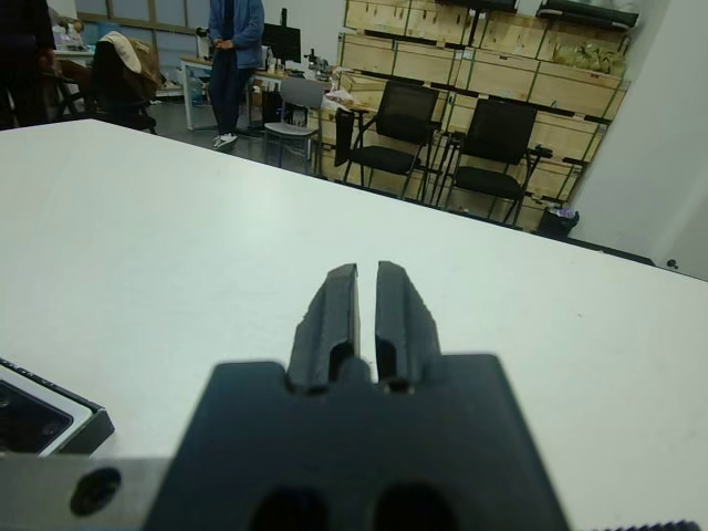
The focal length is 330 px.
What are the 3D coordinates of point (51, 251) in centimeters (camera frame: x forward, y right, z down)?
(32.5, -31.7, -3.3)

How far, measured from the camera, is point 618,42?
215.1cm

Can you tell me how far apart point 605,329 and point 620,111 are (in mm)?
2505

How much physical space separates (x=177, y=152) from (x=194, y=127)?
3572 mm

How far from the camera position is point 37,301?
267mm

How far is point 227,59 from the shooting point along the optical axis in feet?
9.821

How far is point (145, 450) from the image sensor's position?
0.617ft

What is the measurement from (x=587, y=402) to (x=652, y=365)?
11.7 cm

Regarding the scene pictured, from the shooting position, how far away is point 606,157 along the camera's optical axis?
2.206m

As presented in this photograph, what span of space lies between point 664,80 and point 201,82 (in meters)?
4.416

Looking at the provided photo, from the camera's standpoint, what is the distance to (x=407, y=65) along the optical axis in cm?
281.4

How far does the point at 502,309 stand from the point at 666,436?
0.562 feet

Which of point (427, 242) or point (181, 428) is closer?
point (181, 428)

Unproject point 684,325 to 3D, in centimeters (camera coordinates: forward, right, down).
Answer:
(40.4, 40.1, 5.2)

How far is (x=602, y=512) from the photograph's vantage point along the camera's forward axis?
20.0cm

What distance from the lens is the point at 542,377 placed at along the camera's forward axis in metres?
0.290

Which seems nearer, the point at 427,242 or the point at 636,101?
the point at 427,242

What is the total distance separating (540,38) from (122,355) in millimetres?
3120

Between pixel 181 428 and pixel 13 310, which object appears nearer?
pixel 181 428

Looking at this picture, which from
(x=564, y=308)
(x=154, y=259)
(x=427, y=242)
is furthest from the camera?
(x=427, y=242)

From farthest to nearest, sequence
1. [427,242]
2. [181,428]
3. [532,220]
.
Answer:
[532,220] → [427,242] → [181,428]

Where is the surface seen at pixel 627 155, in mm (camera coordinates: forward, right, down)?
(2129, 1723, -845)

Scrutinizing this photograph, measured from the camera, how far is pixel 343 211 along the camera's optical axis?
53.0 centimetres
